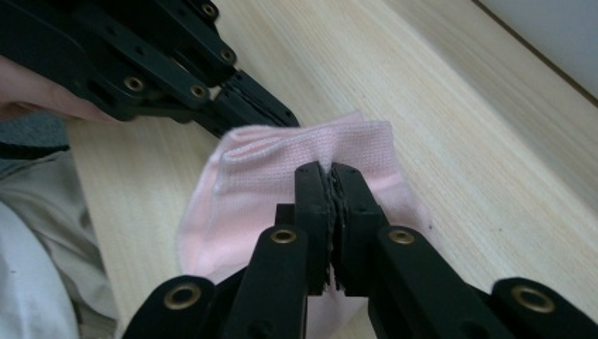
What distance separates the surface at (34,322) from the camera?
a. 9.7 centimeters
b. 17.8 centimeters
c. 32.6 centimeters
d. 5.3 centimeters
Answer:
b
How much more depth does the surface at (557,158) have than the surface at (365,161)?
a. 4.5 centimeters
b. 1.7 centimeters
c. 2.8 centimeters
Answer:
a
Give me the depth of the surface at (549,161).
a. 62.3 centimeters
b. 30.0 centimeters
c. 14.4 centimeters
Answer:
c
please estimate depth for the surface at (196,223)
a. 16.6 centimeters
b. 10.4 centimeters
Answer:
b
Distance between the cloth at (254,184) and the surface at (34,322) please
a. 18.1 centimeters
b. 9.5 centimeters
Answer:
a
